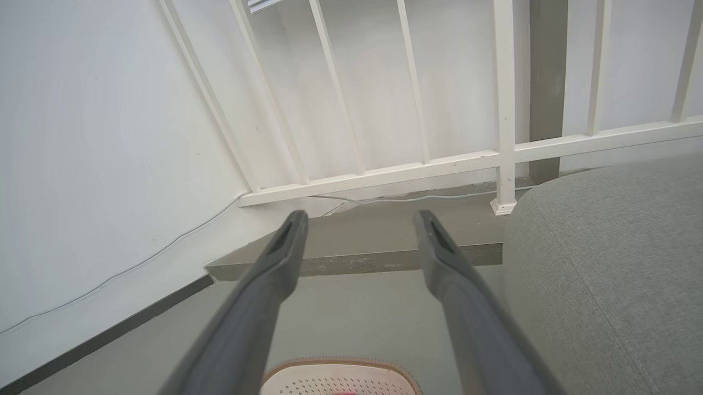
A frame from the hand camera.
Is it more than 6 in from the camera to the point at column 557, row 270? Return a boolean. true
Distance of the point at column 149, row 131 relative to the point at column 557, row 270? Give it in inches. 38.5 in
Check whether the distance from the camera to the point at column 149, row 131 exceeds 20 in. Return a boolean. true
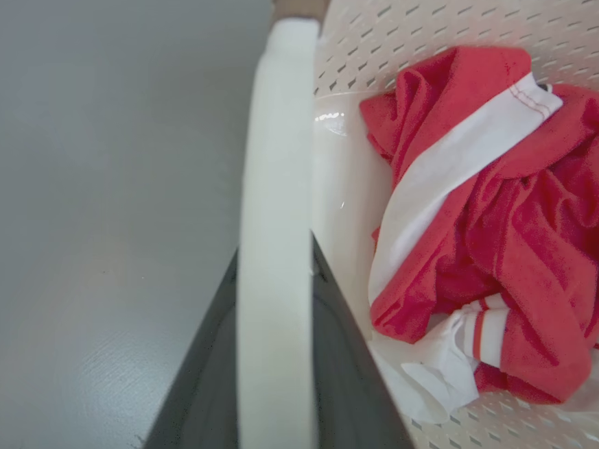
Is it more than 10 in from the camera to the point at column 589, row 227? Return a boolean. false
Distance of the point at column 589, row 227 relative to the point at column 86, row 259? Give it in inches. 9.9 in
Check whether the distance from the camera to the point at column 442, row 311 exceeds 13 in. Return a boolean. false
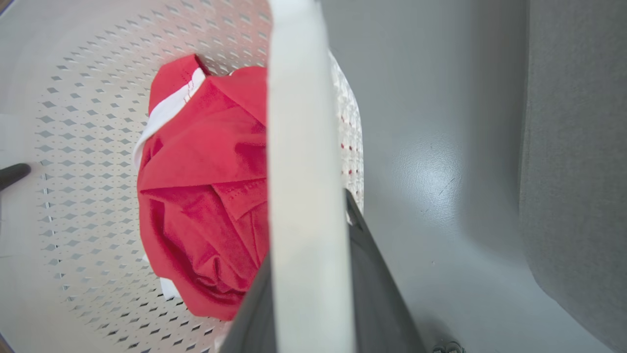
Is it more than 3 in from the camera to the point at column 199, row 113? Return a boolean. true
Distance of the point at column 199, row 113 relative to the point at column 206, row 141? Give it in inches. 1.1 in
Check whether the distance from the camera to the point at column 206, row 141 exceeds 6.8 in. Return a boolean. false
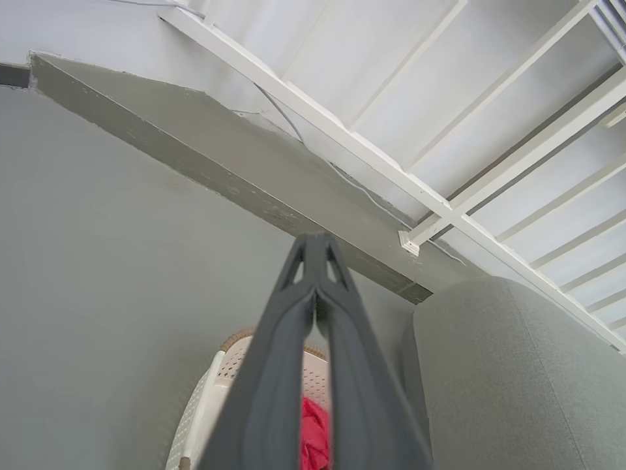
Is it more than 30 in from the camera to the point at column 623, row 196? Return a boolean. true
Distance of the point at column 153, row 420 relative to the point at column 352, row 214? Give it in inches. 26.3 in
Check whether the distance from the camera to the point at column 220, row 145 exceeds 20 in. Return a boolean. true
